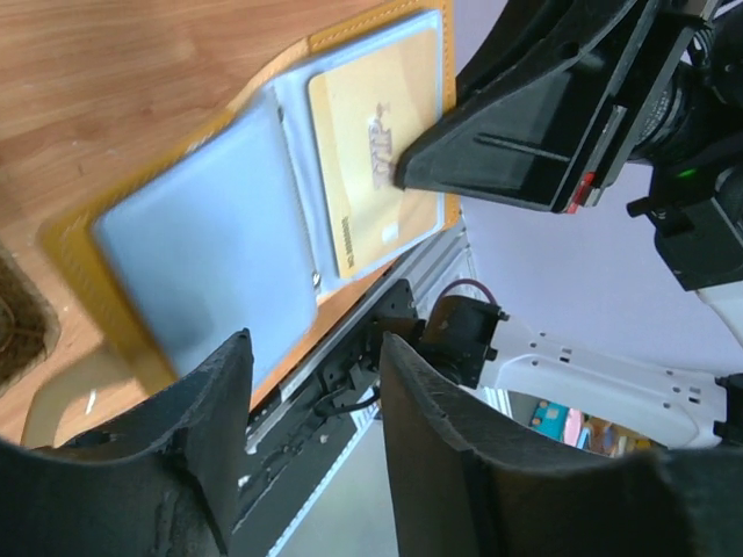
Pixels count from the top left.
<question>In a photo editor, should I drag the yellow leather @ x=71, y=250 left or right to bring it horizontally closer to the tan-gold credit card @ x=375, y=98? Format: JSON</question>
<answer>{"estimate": "right"}</answer>
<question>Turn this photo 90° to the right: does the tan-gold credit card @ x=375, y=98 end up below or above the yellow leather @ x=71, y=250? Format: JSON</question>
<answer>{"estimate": "below"}</answer>
